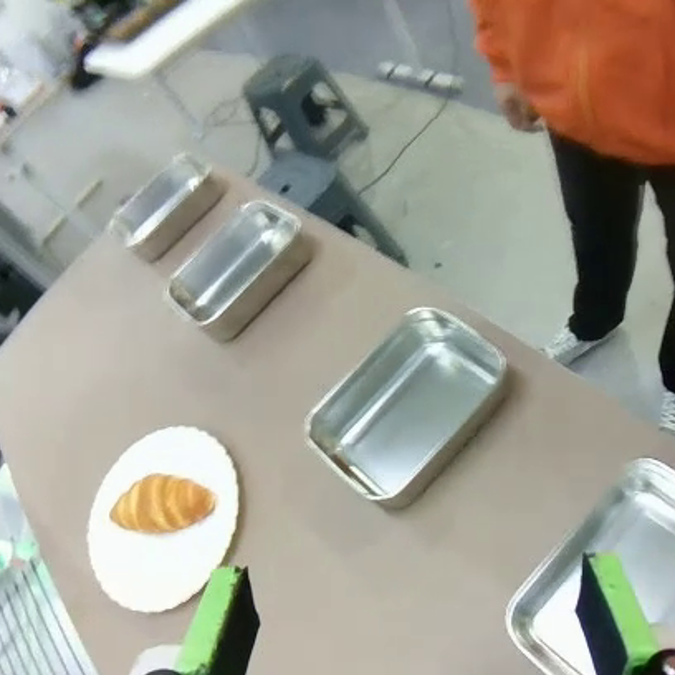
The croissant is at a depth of 0.61 m.
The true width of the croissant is 0.07 m.
